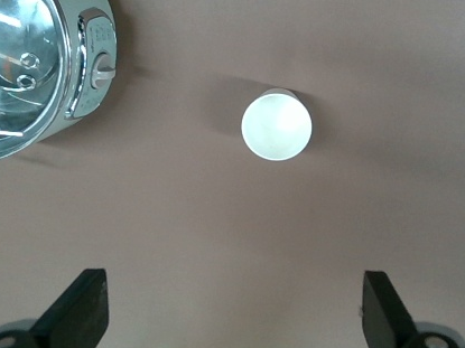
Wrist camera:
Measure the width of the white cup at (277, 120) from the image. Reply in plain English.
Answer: The span of the white cup at (277, 120) from edge to edge is 3.0 inches.
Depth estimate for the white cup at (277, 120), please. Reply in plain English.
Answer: The depth of the white cup at (277, 120) is 19.0 inches.
